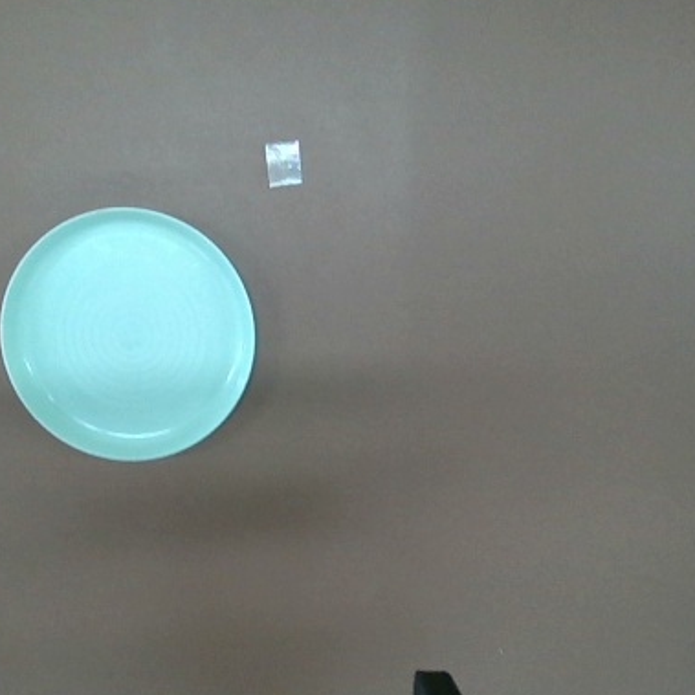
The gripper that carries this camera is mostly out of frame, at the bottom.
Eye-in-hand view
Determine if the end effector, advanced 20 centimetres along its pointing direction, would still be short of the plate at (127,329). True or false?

True.

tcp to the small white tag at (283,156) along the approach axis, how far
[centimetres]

Approximately 36.5 centimetres.

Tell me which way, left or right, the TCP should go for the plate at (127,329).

Looks like left.

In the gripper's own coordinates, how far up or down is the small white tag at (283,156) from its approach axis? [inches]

Move 8.7 inches up.

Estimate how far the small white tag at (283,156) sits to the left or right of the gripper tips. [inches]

Something like 1.3 inches right.

